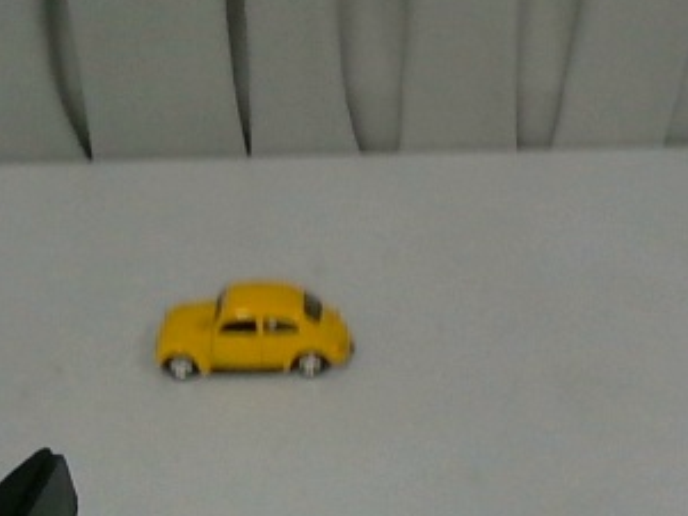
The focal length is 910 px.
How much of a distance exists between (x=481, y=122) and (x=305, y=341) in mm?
260

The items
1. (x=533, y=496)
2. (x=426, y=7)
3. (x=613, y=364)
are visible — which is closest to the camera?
(x=533, y=496)

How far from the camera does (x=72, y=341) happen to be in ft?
1.838

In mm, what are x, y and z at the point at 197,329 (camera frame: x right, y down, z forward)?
(-82, 40, 508)

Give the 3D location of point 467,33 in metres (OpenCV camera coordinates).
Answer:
(0.087, -0.159, 0.642)

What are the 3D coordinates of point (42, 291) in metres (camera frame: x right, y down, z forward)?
(-0.204, 0.022, 0.611)

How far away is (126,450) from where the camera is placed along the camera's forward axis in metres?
0.478

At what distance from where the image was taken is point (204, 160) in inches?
29.09

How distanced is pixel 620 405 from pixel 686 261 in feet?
0.599

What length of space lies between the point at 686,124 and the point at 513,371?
0.990 feet

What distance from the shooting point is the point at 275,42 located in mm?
636

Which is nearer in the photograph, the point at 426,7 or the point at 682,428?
the point at 682,428

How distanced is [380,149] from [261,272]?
0.476 feet

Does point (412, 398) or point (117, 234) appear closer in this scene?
point (412, 398)

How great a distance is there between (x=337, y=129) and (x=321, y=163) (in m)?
0.064

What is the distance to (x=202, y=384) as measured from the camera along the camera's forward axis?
20.66 inches

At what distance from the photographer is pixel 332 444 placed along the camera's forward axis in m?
0.485

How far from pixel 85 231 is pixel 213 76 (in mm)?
155

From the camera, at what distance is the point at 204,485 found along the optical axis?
45.8 centimetres

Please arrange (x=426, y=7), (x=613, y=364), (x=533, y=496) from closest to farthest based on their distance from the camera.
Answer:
(x=533, y=496), (x=613, y=364), (x=426, y=7)

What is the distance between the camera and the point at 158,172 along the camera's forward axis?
0.744 m

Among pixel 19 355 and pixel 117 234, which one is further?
pixel 117 234

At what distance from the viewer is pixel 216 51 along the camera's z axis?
0.629 metres
